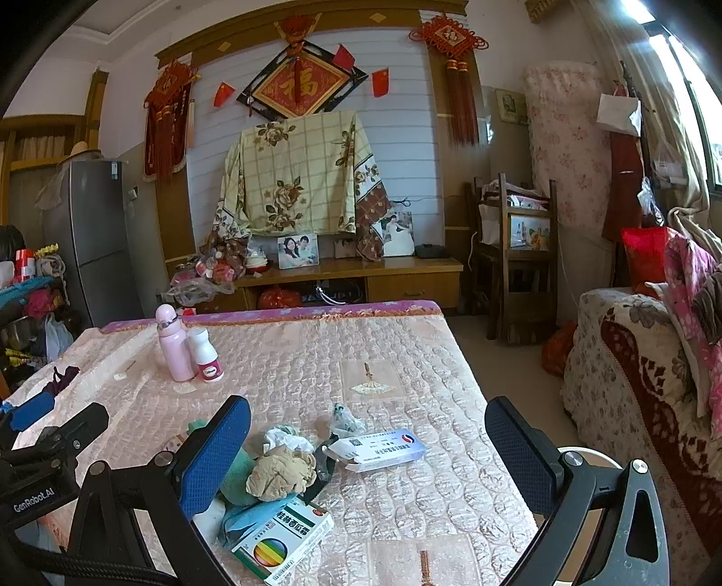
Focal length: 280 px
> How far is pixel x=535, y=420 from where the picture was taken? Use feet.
approx. 2.9 feet
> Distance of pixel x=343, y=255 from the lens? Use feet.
approx. 5.8 feet
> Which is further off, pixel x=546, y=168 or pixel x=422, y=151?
pixel x=422, y=151
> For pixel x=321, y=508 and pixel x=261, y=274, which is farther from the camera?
pixel x=261, y=274
